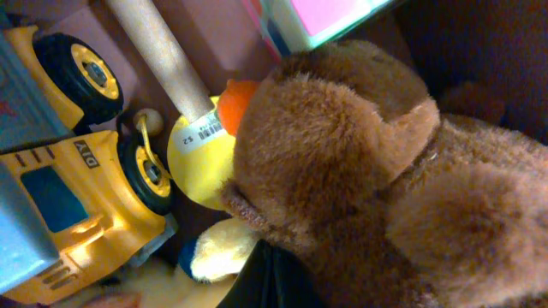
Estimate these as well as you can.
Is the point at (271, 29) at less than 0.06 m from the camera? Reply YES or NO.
NO
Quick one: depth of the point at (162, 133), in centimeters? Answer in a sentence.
The z-distance from the camera to the point at (162, 133) is 12.1 cm.
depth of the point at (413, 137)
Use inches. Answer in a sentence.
The range from the camera to the point at (413, 137) is 2.8 in.
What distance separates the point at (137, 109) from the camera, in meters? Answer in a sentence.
The range from the camera to the point at (137, 109) is 0.123 m.
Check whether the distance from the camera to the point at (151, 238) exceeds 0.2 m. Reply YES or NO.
NO
